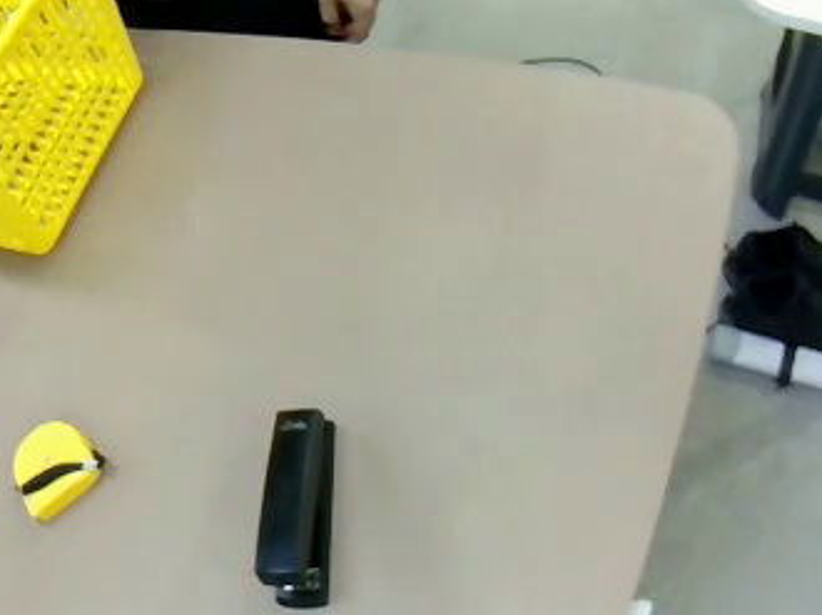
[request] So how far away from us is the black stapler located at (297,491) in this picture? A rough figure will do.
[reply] 53 cm.
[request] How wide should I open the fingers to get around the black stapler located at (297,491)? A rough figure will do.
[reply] 4 cm.
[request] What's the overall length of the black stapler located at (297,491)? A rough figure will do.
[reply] 12 cm.
